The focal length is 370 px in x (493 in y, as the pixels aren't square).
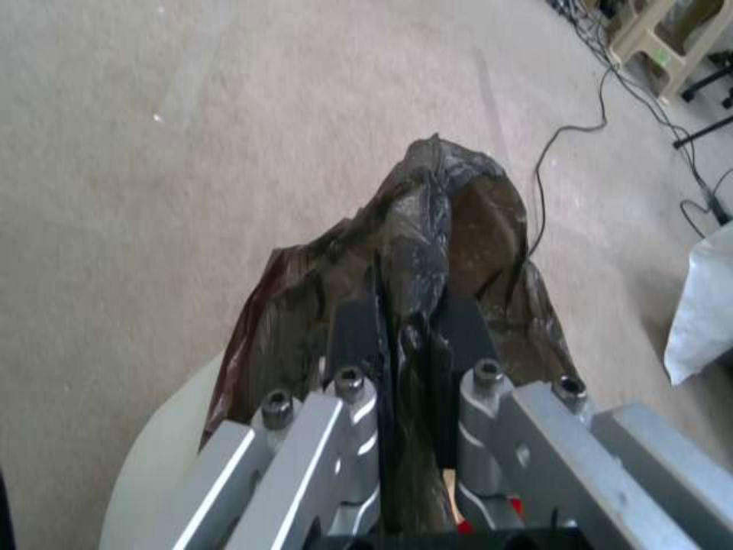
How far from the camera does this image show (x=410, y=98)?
0.921 meters

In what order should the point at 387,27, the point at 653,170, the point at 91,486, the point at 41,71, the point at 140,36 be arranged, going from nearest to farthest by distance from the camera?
the point at 91,486 < the point at 41,71 < the point at 140,36 < the point at 387,27 < the point at 653,170

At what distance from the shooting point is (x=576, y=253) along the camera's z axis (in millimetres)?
934

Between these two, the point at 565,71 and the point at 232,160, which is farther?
the point at 565,71

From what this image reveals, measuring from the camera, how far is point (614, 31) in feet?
5.993

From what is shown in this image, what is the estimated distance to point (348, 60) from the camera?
0.881m

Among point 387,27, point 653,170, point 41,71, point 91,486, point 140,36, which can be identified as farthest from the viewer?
point 653,170

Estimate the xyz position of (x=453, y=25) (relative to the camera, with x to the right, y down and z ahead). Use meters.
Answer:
(0.286, -0.612, 1.198)

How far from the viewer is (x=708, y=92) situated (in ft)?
7.087

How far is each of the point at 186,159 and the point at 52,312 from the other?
9.75 inches

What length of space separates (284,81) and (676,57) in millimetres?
1890

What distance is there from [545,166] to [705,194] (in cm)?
94.2

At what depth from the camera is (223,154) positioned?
62.5 centimetres

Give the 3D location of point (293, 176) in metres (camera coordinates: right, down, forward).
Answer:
(-0.127, -0.137, 0.668)

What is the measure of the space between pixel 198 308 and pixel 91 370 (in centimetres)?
12.9

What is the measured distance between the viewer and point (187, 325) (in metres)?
0.492

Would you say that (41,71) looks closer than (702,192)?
Yes

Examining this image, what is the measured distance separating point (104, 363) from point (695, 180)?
1.998 meters

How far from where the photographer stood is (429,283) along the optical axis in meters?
0.129

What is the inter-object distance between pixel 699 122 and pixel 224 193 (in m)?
2.330

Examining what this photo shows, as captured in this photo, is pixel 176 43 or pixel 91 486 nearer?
pixel 91 486

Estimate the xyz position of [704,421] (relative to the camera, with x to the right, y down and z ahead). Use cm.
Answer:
(77.7, 24.4, 85.0)

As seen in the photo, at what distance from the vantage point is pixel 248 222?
1.941 ft
